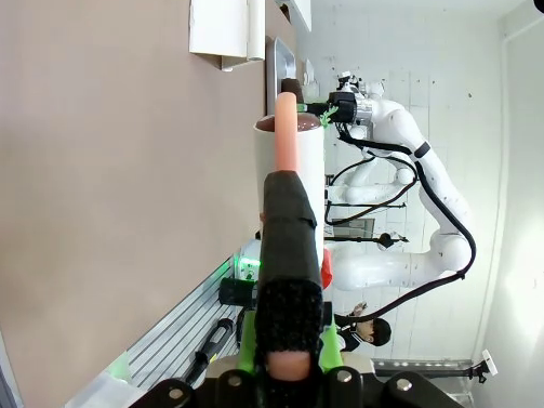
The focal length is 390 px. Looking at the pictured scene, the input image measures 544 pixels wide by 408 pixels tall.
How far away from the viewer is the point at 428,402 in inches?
3.35

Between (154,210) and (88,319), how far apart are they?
0.516 ft

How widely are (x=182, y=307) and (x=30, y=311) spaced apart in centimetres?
60.5

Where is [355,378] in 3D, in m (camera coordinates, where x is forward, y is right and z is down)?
(0.097, 0.023, 0.046)

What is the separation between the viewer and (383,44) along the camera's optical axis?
12.281 feet

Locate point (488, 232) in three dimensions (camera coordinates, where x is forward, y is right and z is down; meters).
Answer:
(3.732, 2.294, 0.293)

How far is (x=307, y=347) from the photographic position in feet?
0.338

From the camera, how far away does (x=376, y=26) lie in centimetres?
372.2

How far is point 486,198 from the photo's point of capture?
368.9cm

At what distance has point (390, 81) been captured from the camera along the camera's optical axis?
3.797 meters

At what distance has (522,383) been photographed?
2.618 m

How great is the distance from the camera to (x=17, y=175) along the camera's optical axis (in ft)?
0.780

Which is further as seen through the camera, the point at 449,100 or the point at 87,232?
the point at 449,100

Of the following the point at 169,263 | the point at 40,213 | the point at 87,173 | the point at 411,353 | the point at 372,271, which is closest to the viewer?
the point at 40,213

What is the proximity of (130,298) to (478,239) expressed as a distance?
4137 millimetres

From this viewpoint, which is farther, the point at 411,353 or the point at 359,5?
the point at 411,353

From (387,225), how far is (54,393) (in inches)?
149.00

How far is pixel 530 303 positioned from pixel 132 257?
3436 millimetres

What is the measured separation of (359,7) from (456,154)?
1.838 metres

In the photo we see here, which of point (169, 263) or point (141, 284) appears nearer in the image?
point (141, 284)

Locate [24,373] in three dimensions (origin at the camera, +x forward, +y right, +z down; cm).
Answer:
(23.6, -18.6, 12.9)

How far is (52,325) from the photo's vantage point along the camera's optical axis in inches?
10.70

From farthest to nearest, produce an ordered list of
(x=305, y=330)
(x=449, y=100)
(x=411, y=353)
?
1. (x=411, y=353)
2. (x=449, y=100)
3. (x=305, y=330)
